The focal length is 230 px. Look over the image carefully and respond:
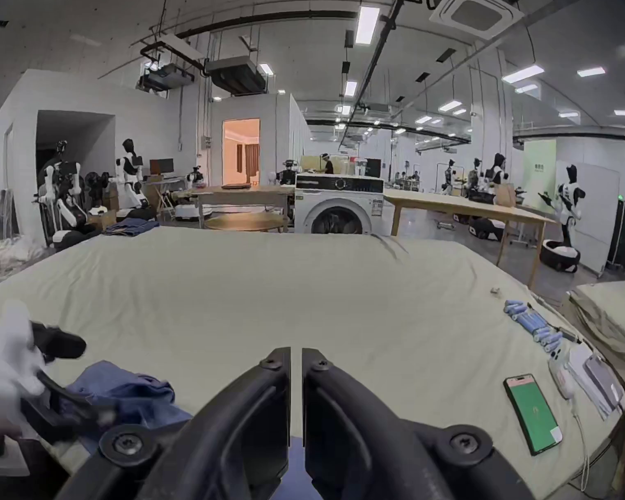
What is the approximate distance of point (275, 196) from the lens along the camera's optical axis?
1.61m

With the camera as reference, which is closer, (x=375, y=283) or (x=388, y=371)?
(x=388, y=371)

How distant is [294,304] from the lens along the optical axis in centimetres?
52.9

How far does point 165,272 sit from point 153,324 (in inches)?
10.72

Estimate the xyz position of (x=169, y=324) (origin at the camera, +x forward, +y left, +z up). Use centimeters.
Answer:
(40.8, 29.3, -15.6)

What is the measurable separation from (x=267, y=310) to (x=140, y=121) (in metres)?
5.80

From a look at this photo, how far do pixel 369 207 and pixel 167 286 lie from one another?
49.90 inches

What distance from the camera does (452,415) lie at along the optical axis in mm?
241

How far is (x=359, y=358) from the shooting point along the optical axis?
0.37 meters

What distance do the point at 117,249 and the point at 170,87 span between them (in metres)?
6.00

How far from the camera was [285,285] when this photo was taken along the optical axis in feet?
2.02

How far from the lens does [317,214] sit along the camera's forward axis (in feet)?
5.01

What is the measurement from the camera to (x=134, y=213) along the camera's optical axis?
2.96 meters

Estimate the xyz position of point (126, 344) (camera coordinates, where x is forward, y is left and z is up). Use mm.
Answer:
(325, 349, -182)

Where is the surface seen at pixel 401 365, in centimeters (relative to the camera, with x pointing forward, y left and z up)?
(35.1, -15.4, -19.5)

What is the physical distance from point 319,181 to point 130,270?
1173mm

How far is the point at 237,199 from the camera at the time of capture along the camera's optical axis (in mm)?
1627

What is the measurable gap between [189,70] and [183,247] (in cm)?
597.2

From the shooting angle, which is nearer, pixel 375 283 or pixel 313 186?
pixel 375 283

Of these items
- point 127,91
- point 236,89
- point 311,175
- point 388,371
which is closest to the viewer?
point 388,371

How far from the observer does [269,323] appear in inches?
17.89

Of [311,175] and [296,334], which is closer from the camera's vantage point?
[296,334]

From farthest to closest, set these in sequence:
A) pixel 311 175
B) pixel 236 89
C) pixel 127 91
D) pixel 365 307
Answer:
pixel 236 89 → pixel 127 91 → pixel 311 175 → pixel 365 307
